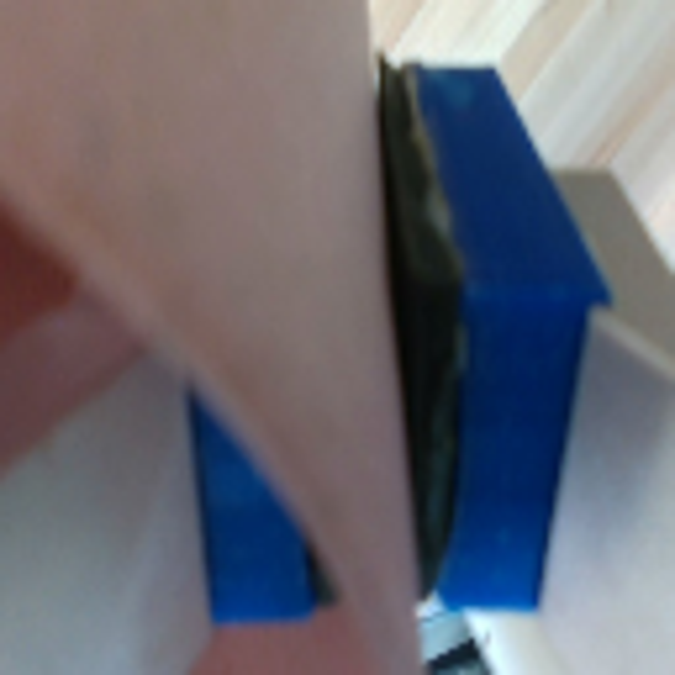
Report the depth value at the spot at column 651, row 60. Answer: 53.4 centimetres.
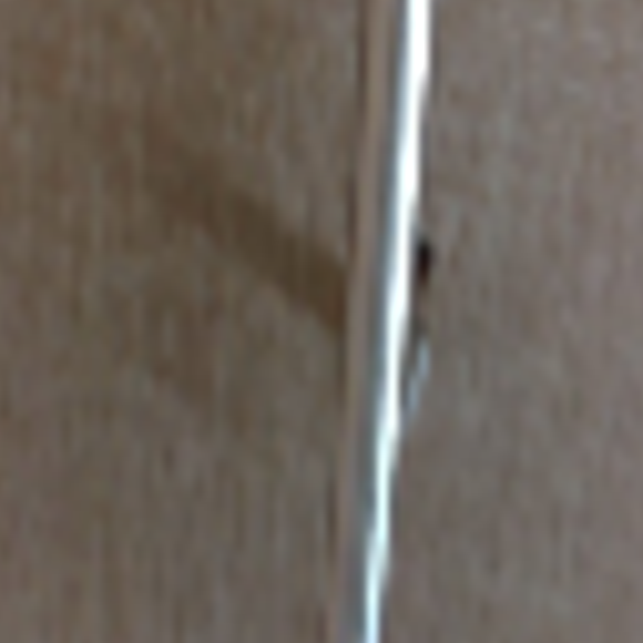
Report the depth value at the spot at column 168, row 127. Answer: 23.5 centimetres.
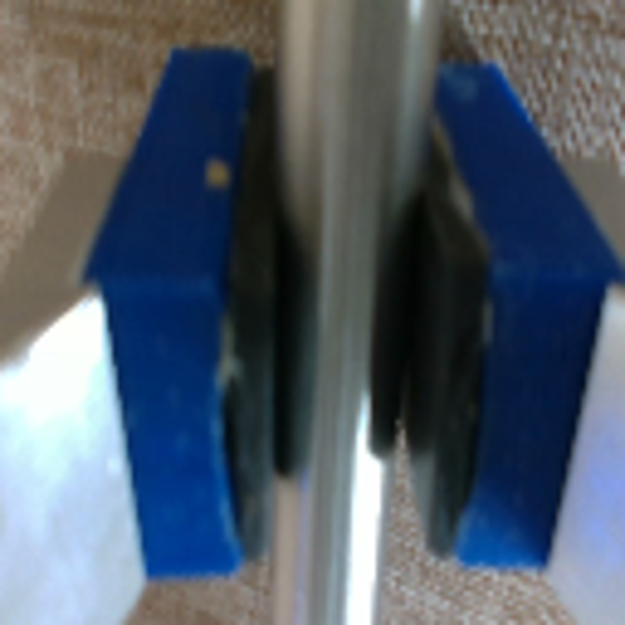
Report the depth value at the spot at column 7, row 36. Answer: 13.5 centimetres.
